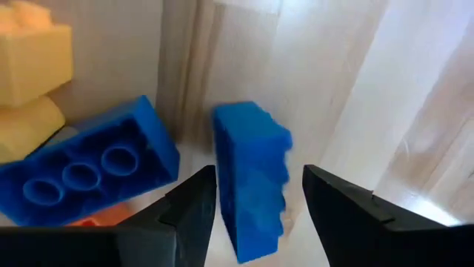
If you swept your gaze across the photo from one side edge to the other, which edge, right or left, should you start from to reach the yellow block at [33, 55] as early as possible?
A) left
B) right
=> A
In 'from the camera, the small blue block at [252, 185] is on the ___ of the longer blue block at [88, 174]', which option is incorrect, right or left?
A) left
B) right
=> A
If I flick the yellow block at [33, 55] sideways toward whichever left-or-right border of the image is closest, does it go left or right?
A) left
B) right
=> A
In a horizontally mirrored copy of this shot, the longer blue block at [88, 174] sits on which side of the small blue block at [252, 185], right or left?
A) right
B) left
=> A
